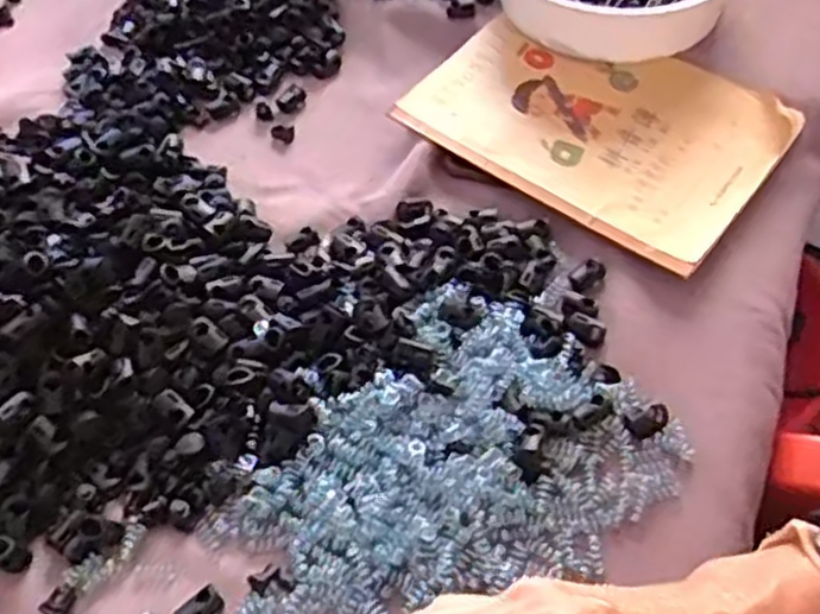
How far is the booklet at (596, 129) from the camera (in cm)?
52.5
